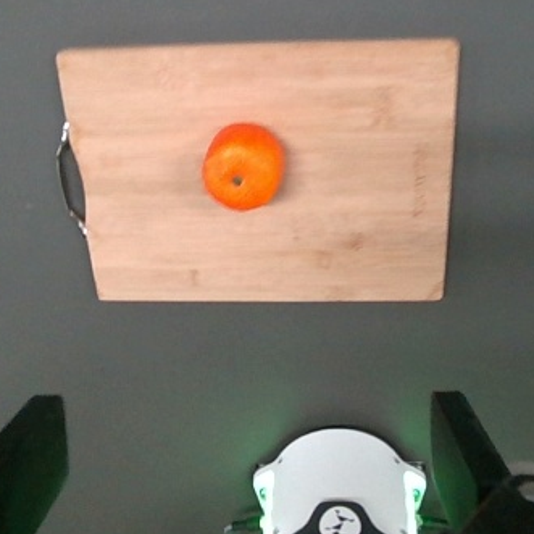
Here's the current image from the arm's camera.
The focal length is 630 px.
Question: The wooden cutting board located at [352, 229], left or right of the fingertips, and how much? No need to be exact. Spell it out.
Answer: Right: seven centimetres

Question: What vertical offset, in the gripper frame, lies between the orange and the gripper's approach axis? No need to be exact. Spell it out.
Answer: Up: six centimetres

Question: In the direction the gripper is pointing, how far off is the wooden cutting board? No need to be exact. Spell it out.
Answer: Forty centimetres

Question: How far in the gripper's pointing direction does the orange lie beyond the fingertips? No need to be exact. Spell it out.
Answer: Thirty-three centimetres

Question: Quick one: is the orange leftward of the tool tip?
Answer: Yes

